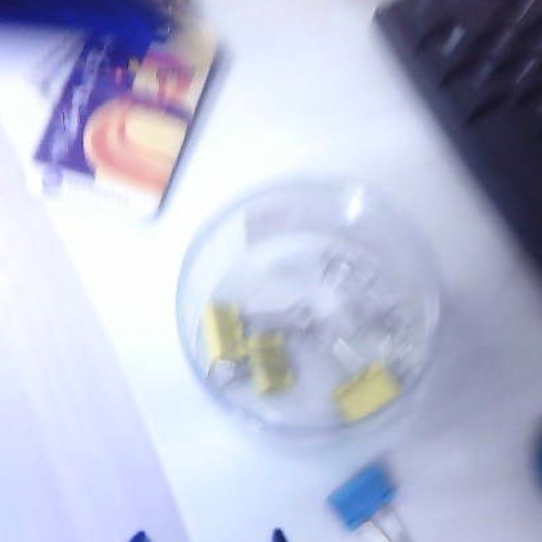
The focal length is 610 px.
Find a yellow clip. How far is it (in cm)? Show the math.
Position in the image: (373, 387)
Opposite edges: (341, 410), (393, 375)
Apparent size = sqrt((393 - 341)^2 + (410 - 375)^2) = 63 px
Physical size: about 2.9 cm
Distance = focal length * physical size / apparent size = 610 * 2.9 / 63 = 28.1 cm
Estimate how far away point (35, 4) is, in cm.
31.3
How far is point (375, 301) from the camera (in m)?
0.29
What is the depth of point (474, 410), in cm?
27.2
